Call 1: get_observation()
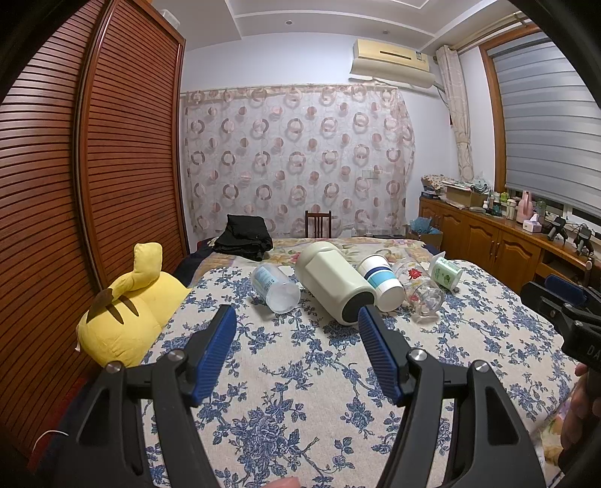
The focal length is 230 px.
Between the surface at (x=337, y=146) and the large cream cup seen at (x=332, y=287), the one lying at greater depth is the surface at (x=337, y=146).
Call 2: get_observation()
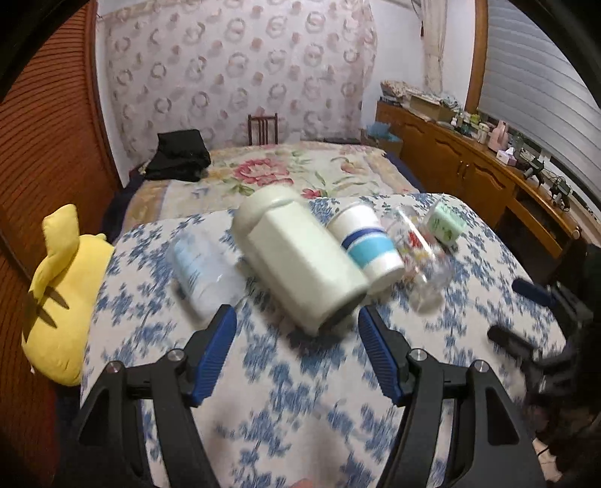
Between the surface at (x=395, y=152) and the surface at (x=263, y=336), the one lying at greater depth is the surface at (x=395, y=152).
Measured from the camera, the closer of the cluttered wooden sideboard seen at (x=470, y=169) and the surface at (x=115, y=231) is the surface at (x=115, y=231).
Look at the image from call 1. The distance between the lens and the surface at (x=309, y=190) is 2.095 metres.
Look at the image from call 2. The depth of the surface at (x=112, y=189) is 0.829 metres.
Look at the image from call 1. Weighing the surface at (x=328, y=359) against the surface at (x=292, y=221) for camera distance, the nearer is the surface at (x=328, y=359).
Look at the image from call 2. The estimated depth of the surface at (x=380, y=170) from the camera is 1.074 metres.
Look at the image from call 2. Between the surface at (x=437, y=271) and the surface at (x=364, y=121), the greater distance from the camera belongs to the surface at (x=364, y=121).
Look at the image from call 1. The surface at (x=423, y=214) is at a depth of 2.091 metres.
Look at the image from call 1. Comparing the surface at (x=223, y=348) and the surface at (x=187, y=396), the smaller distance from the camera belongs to the surface at (x=187, y=396).
